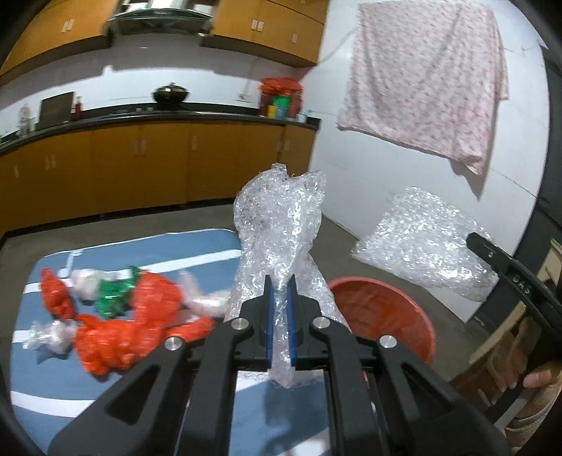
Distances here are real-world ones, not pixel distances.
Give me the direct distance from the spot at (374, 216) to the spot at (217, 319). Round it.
That's roughly 59 inches.

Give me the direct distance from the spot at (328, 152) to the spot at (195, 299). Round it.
That's roughly 72 inches.

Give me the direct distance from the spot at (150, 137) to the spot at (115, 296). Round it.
That's roughly 53 inches.

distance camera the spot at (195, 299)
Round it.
I'd say 12 inches.

